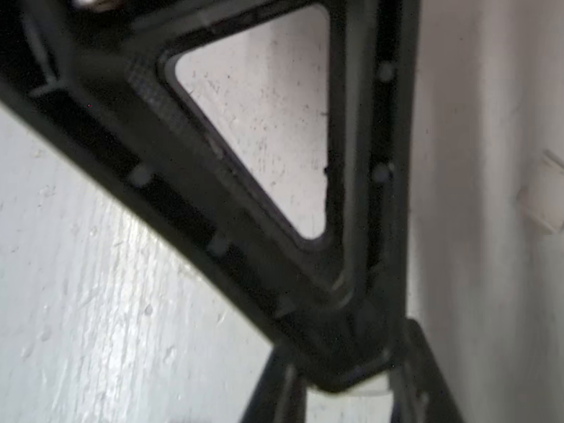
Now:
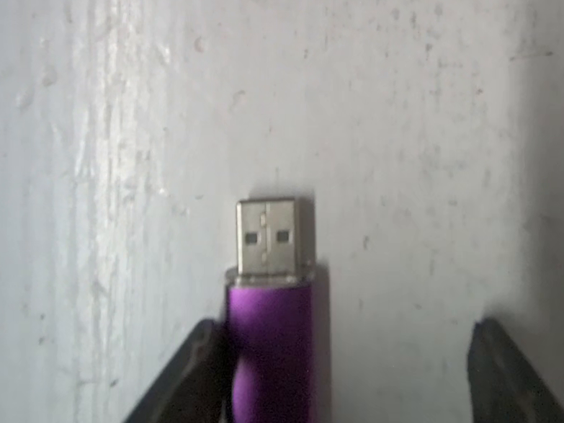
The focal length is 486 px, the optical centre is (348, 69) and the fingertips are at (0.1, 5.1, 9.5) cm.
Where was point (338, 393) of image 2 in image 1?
out of view
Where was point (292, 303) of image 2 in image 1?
out of view
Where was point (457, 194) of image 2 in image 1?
out of view
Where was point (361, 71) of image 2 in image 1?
[256, 333]
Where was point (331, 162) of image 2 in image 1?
[228, 403]
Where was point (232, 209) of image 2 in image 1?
out of view
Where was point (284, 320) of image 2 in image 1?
out of view
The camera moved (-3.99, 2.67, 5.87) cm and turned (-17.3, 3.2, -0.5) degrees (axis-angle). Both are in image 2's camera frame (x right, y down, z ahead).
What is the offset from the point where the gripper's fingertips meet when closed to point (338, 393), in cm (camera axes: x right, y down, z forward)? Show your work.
In image 1: out of view, so can't triangulate
Depth ≈ 9.9 cm
Right of the camera ≈ -0.2 cm
Down from the camera ≈ 6.1 cm
From the fingertips = (right, down, depth) - fingertips = (-0.2, 6.1, 9.9) - (0.1, 5.1, 9.5) = (-0.3, 1.0, 0.4) cm
Is that point where the fingertips would close? maybe
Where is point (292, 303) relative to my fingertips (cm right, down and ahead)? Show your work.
In image 1: out of view, so can't triangulate
Depth ≈ 9.3 cm
Right of the camera ≈ -1.1 cm
Down from the camera ≈ 4.2 cm
From the fingertips = (right, down, depth) - fingertips = (-1.1, 4.2, 9.3) - (0.1, 5.1, 9.5) = (-1.2, -0.9, -0.2) cm
Is that point where the fingertips would close? yes
